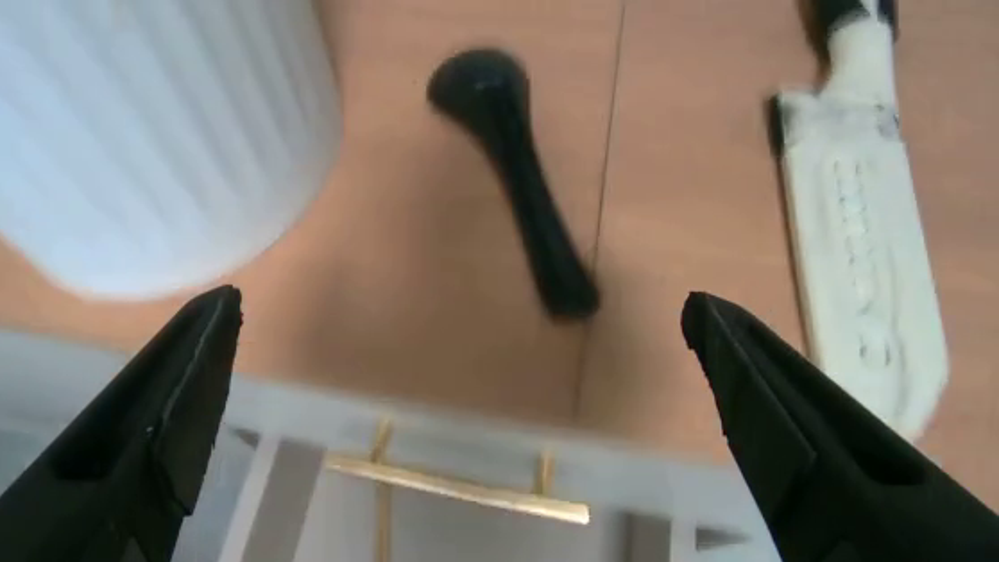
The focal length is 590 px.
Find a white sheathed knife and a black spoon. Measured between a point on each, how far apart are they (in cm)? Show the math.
White sheathed knife: pixel (860, 197), depth ≈ 22.6 cm
Black spoon: pixel (516, 179), depth ≈ 23.5 cm
Gap in the image plane ≈ 13.2 cm
Depth gap = 23.5 − 22.6 = 0.9 cm
Distance = √(gap in the image plane² + depth gap²) = √(13.2² + 0.9²) = 13.2 cm
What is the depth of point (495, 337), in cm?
22.2
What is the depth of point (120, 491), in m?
0.07
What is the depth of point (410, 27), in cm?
29.8
